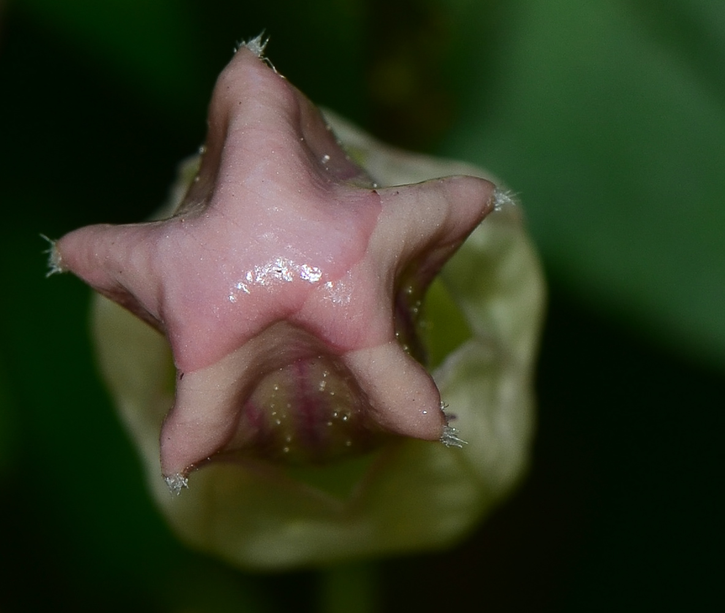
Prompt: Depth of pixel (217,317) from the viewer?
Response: 5.9 cm

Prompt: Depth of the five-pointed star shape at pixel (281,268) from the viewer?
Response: 5.8 cm

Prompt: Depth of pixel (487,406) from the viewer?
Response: 7.6 cm

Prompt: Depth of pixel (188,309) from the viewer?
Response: 5.9 cm

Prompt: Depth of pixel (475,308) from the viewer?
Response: 7.8 cm

